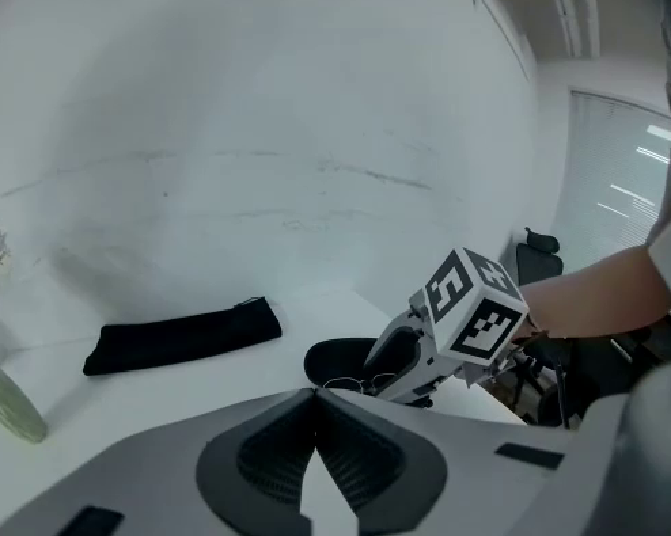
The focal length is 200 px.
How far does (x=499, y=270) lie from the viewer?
6.74 inches

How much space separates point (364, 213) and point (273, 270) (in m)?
0.256

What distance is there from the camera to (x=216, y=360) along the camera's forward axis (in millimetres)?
280

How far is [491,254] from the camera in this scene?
118.5 cm

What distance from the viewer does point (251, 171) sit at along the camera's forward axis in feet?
1.073

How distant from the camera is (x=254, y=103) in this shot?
0.283 m

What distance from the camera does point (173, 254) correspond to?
11.69 inches

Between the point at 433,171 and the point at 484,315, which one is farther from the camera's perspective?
the point at 433,171

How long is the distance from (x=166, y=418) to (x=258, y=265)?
0.308 meters

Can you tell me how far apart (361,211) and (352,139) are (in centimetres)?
16.4

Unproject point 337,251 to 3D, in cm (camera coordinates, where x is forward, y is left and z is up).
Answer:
(49.5, -0.5, 4.0)

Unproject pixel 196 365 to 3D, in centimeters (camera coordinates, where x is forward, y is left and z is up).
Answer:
(26.0, 22.0, -15.3)

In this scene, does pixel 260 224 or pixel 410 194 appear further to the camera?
pixel 410 194

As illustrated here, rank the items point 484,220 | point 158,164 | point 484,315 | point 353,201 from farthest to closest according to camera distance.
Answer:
1. point 484,220
2. point 353,201
3. point 158,164
4. point 484,315

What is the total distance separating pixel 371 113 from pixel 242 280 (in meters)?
0.458

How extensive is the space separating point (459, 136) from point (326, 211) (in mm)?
577

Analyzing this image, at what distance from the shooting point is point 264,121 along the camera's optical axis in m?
0.304

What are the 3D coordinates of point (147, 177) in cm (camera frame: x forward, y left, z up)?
(23.2, 28.5, 15.0)

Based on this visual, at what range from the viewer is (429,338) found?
0.200 meters

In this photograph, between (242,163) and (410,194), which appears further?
(410,194)

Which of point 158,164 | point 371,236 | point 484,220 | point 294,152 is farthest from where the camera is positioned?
point 484,220

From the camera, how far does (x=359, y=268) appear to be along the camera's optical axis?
0.557 m

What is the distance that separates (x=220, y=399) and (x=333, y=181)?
44.1 centimetres
